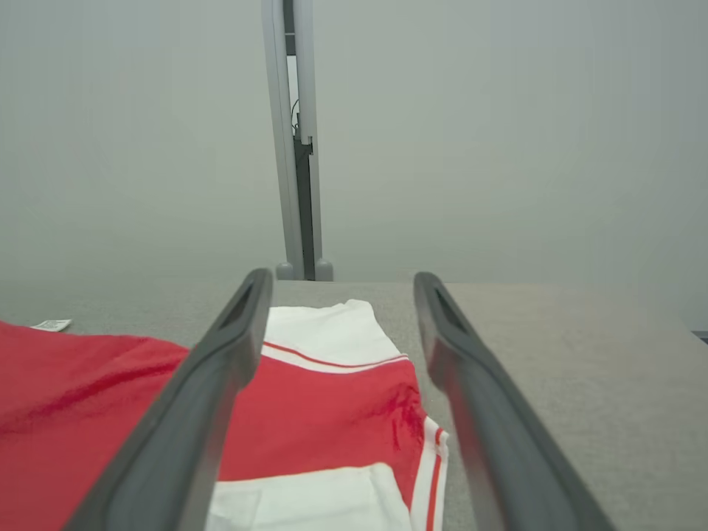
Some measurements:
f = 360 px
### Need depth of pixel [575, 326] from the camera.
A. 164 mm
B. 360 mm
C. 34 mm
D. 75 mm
B.

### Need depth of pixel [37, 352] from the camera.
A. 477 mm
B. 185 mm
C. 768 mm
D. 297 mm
D.

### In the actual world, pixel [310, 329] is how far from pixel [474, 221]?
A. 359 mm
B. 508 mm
B.

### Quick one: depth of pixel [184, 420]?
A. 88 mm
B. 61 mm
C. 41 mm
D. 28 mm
B.

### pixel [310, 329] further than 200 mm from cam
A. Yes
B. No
A.

